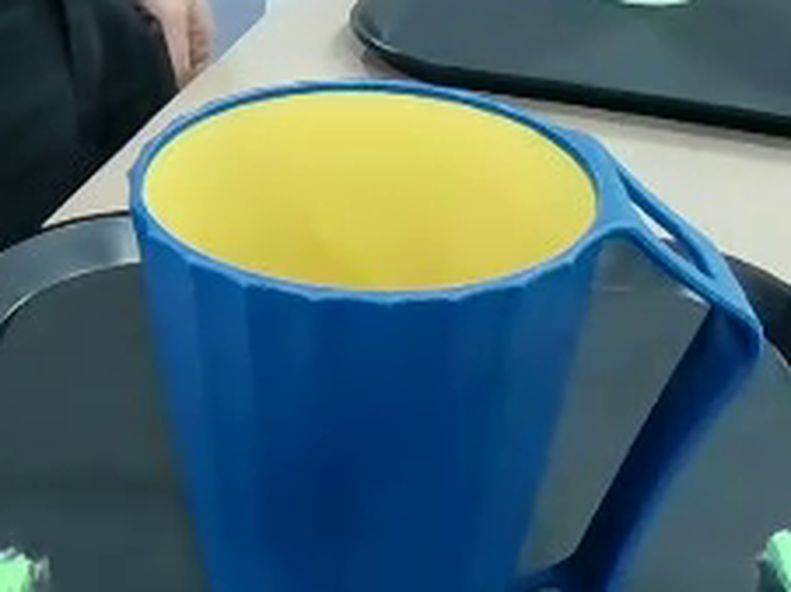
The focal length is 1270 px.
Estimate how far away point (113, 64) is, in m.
0.559
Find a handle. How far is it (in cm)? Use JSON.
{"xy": [729, 345], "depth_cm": 21.3}
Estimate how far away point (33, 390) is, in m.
0.331
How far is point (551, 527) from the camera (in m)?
0.300
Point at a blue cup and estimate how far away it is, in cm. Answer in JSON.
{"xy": [379, 327], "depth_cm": 16.9}
